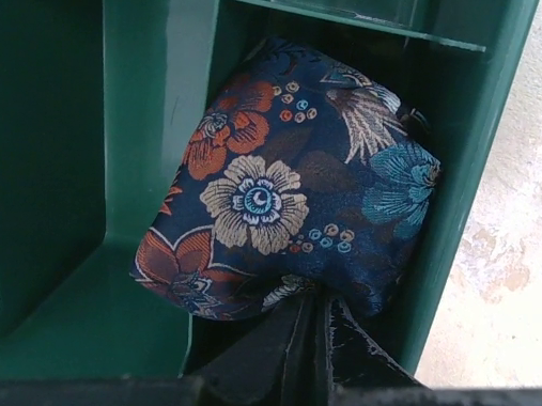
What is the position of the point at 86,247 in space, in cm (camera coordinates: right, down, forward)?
(-7.4, 1.8, 20.2)

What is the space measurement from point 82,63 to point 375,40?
105 mm

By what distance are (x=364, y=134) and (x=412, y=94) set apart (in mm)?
59

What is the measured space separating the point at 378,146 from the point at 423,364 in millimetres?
152

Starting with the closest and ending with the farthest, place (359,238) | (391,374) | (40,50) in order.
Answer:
(391,374) < (359,238) < (40,50)

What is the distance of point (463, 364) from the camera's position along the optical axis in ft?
0.701

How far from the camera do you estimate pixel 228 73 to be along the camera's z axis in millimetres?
133

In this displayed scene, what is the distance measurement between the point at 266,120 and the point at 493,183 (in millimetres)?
111

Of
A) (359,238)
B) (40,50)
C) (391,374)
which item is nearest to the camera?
(391,374)

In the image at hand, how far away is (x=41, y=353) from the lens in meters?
0.162

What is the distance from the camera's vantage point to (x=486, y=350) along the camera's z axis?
8.22 inches

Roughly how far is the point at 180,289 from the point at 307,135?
2.05 inches

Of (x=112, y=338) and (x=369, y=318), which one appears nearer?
(x=369, y=318)

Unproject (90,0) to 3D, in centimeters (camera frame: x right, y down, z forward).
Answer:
(-6.3, -7.1, 17.5)

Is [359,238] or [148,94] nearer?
[359,238]

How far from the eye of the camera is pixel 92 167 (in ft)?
0.642

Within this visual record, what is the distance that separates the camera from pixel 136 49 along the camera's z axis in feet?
0.608

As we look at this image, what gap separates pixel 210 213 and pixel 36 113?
79 millimetres

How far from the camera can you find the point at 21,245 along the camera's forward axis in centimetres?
16.5

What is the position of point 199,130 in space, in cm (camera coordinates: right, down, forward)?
(-1.8, -1.9, 12.3)

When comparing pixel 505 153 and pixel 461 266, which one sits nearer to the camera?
pixel 505 153

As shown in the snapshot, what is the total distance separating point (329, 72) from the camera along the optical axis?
0.118 m

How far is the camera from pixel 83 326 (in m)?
0.173
